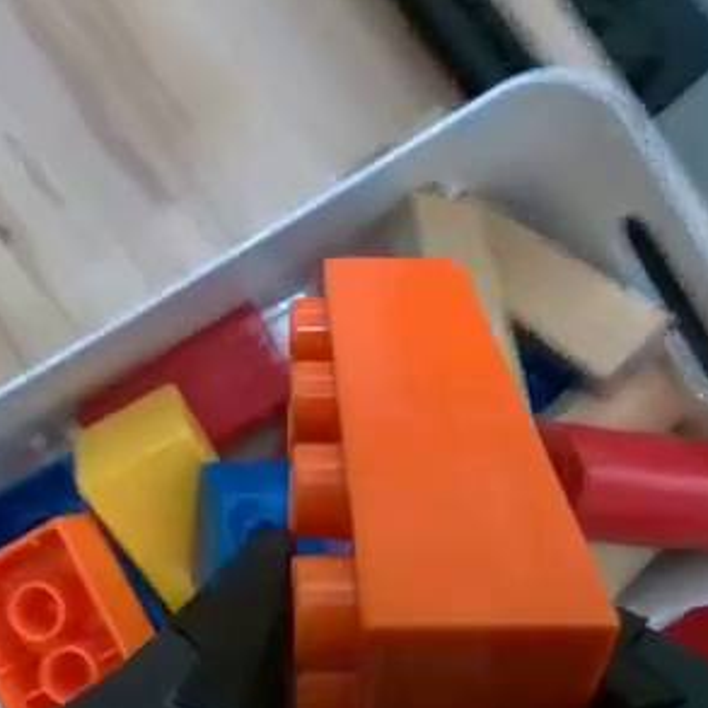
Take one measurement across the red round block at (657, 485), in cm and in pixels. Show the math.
Physical span ≈ 2.8 cm
Edge pixels: (651, 547), (663, 437)
Apparent span = sqrt((663 - 651)^2 + (547 - 437)^2) = 111 px
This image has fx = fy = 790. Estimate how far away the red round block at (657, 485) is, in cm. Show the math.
Distance from the camera = focal length * physical span / apparent span = 790 * 2.8 / 111 = 19.9 cm
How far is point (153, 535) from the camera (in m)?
0.185
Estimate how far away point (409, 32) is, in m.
0.257
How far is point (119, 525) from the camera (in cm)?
18.4
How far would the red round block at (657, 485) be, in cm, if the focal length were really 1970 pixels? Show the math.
Distance from the camera = focal length * physical span / apparent span = 1970 * 2.8 / 111 = 49.7 cm
